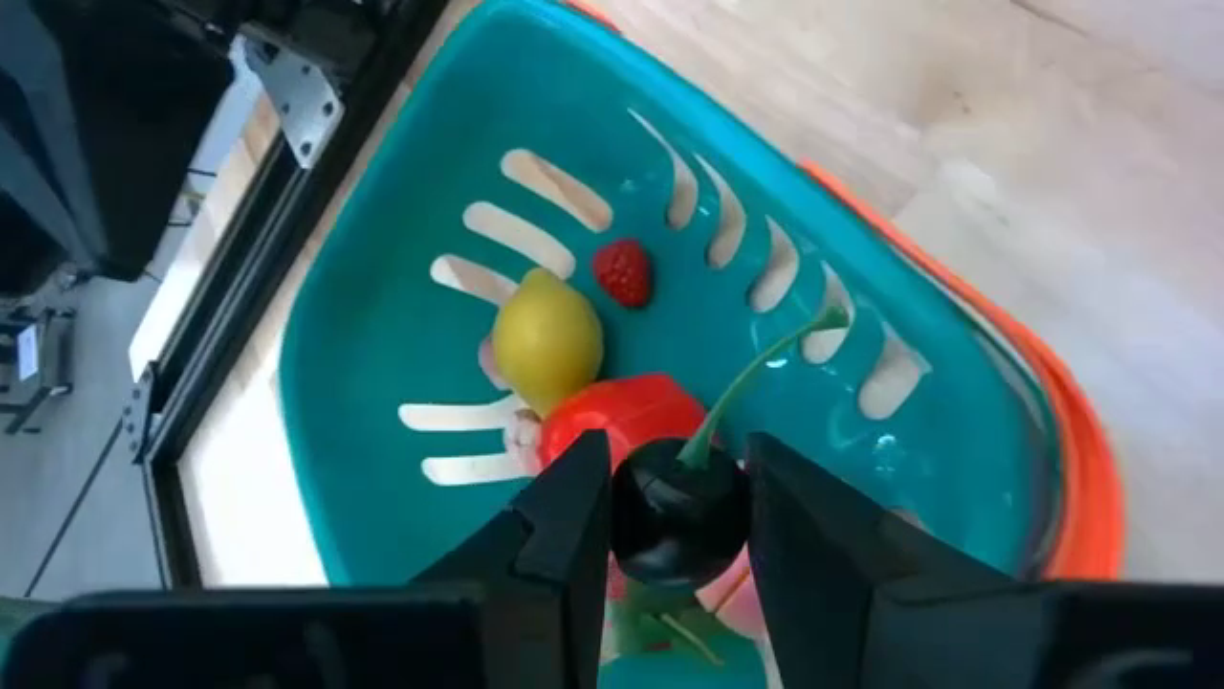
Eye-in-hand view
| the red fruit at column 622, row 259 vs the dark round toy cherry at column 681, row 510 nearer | the dark round toy cherry |
